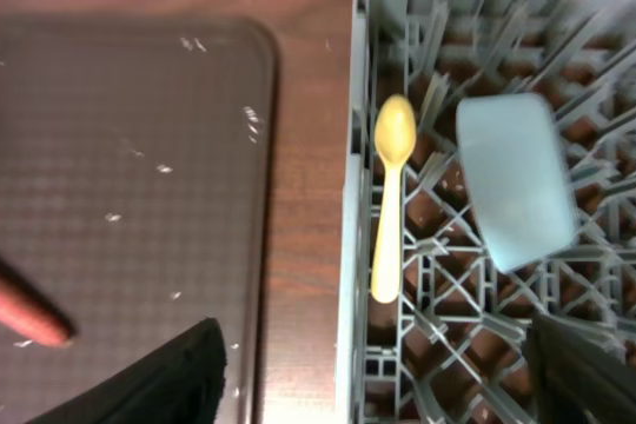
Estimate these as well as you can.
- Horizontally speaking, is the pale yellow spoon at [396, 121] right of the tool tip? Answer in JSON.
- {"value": true}
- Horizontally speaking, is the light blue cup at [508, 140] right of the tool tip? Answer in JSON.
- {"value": true}
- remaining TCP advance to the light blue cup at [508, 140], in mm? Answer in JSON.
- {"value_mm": 139}
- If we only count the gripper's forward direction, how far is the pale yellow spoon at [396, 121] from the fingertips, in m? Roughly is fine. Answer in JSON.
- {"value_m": 0.23}
